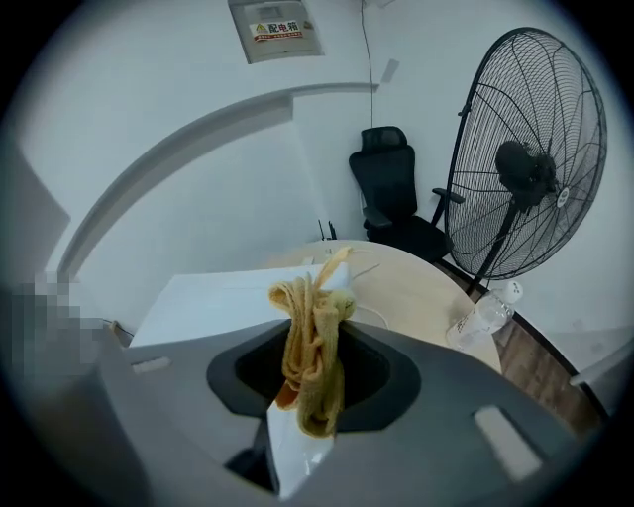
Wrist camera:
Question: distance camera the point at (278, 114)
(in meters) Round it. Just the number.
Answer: 0.74

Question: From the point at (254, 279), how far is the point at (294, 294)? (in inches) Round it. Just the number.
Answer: 6

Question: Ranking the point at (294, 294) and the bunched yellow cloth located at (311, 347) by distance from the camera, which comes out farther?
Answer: point at (294, 294)

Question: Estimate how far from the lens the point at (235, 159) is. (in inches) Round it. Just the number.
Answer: 31

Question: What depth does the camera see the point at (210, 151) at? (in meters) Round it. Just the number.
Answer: 0.70

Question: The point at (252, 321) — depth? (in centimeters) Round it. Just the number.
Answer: 15

